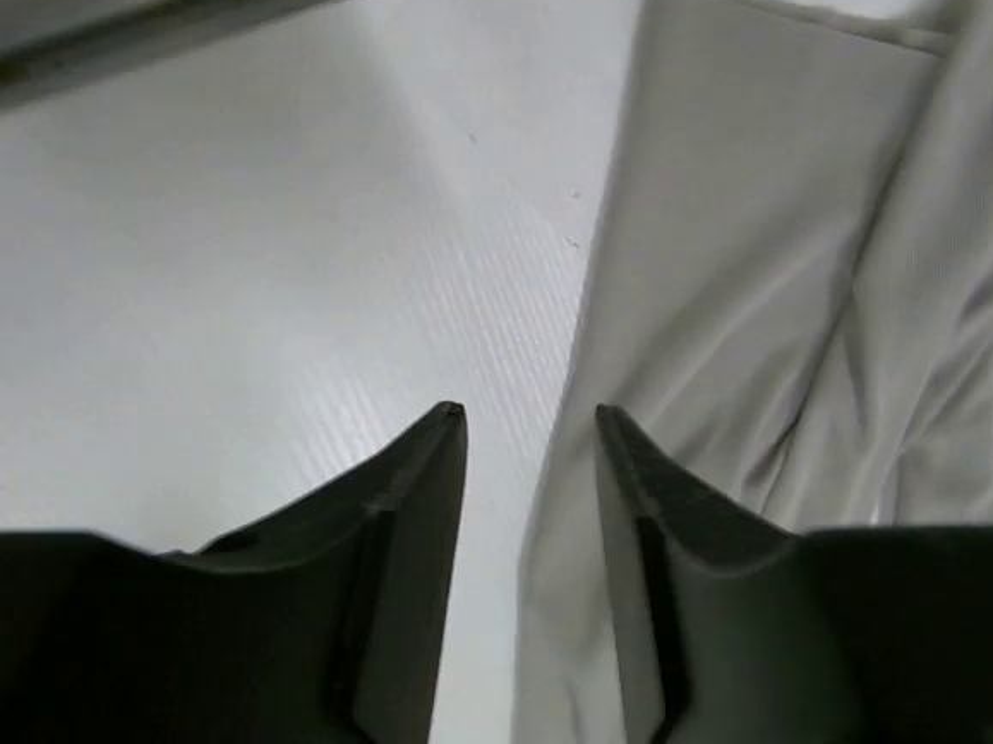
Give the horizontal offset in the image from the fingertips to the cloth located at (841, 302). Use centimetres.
right by 11.2 cm
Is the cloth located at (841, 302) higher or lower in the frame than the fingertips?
higher
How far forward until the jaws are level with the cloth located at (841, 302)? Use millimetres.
85 mm
